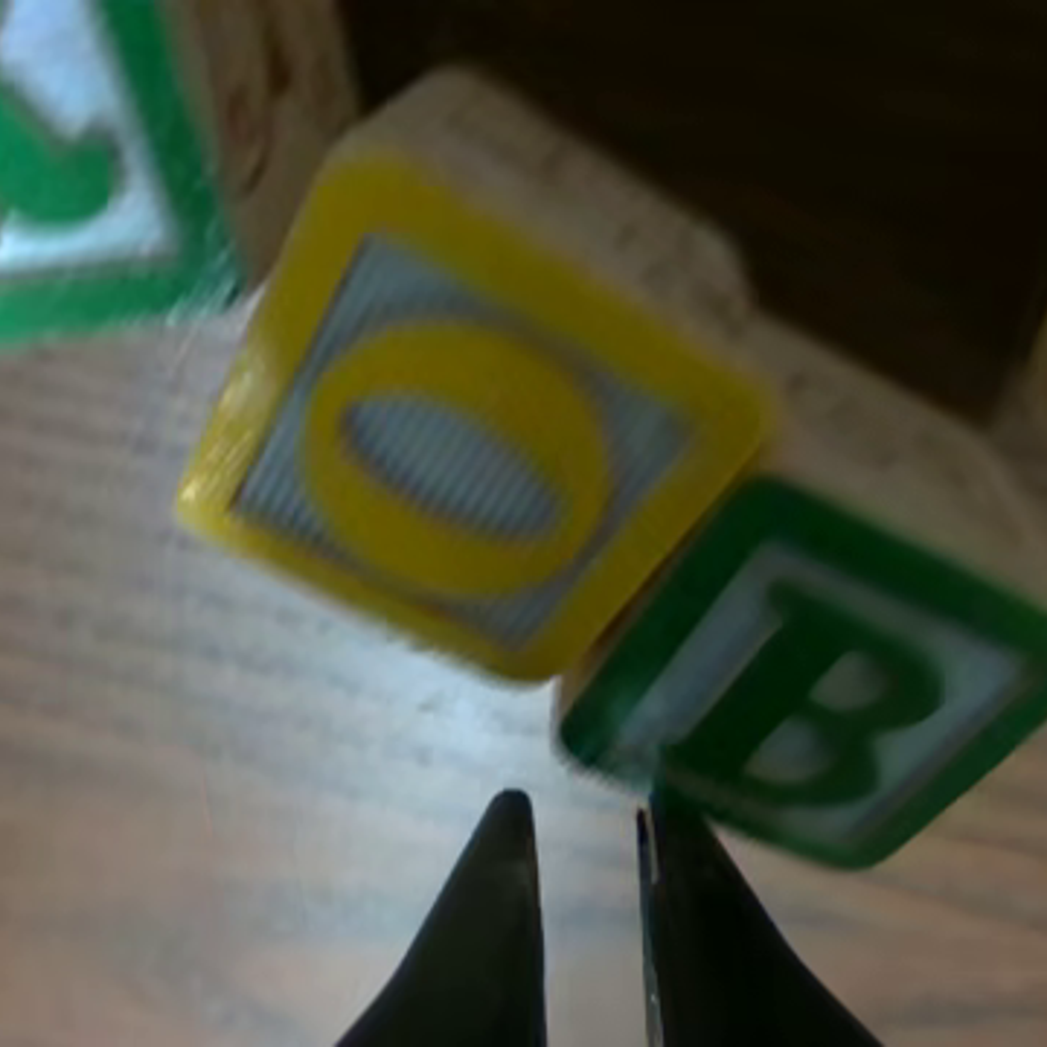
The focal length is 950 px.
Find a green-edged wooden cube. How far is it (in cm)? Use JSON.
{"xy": [853, 644], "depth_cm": 6.5}
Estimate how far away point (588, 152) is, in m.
0.075
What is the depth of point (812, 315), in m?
0.083
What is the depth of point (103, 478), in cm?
9.8
